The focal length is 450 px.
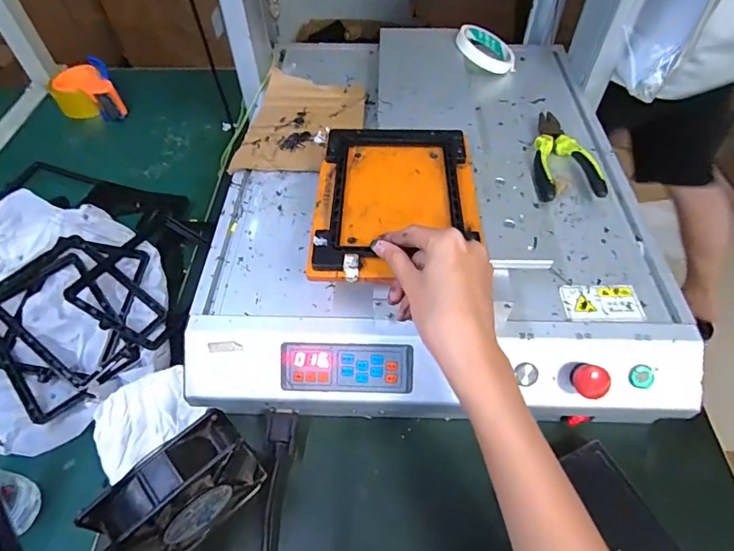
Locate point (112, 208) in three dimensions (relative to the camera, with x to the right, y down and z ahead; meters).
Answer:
(-0.386, -0.102, 0.677)

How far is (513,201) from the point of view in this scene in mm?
437

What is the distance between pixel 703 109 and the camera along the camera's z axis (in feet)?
3.546

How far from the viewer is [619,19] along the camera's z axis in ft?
1.781

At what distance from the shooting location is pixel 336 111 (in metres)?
0.592

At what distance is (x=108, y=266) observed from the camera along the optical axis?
0.531 metres

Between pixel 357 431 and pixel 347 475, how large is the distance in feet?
0.141

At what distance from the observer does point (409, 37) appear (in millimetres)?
657

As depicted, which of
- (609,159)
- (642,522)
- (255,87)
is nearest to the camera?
(642,522)

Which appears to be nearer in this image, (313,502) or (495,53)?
(313,502)

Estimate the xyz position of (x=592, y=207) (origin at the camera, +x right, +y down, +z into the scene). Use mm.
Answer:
(249, -75, 491)

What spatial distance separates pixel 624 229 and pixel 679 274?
1.161 meters

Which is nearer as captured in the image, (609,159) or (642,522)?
(642,522)

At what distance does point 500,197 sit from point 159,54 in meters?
2.198

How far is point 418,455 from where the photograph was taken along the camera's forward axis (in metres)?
0.449

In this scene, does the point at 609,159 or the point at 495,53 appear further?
the point at 495,53

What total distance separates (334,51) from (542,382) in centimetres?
57.5

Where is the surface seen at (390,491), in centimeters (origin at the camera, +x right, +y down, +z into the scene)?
(2.3, 21.0, 43.5)

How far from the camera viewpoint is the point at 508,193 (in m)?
0.444

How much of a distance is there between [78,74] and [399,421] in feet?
2.703

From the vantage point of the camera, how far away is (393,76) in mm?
604

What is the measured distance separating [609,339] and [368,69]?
0.500m

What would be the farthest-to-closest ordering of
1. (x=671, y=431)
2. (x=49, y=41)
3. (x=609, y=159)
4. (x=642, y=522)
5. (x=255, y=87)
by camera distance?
1. (x=49, y=41)
2. (x=255, y=87)
3. (x=609, y=159)
4. (x=671, y=431)
5. (x=642, y=522)
